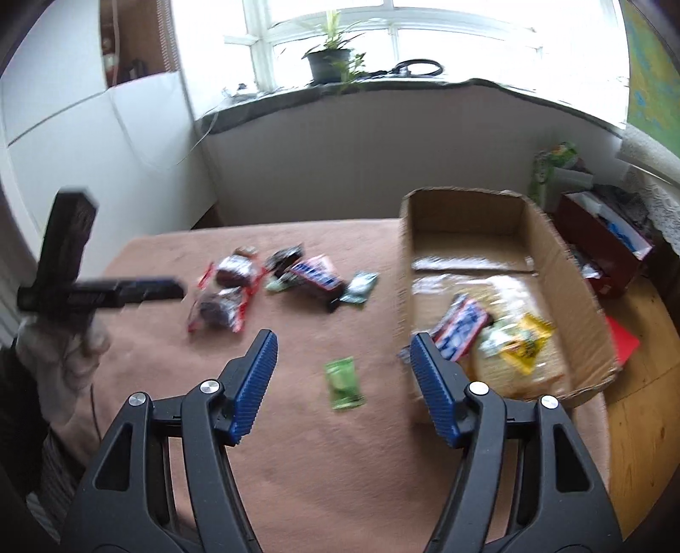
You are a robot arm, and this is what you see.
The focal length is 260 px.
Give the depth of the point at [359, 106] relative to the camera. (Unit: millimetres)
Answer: 625 millimetres
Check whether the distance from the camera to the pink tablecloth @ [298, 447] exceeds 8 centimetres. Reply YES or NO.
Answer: YES
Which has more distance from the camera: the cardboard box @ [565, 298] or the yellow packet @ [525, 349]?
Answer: the cardboard box
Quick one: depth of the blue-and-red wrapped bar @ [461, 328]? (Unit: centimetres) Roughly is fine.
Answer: 15 centimetres
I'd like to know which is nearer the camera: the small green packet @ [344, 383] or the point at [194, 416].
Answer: the point at [194, 416]
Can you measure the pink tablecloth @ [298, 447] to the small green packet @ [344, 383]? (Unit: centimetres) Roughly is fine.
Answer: 7 centimetres
